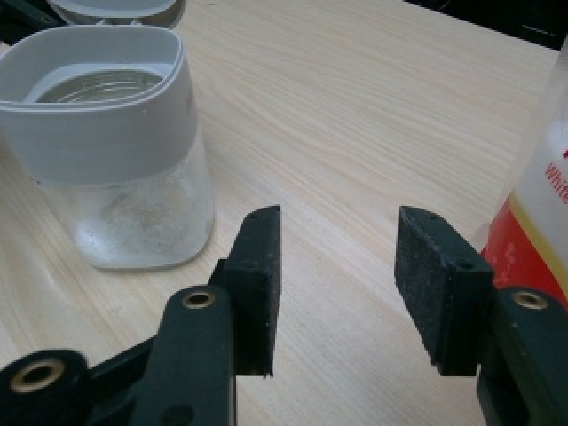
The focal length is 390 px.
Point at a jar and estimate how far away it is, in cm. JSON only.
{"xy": [109, 141], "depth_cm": 14.6}
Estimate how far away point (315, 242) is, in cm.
23.0
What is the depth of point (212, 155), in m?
0.284
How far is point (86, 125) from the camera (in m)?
0.140
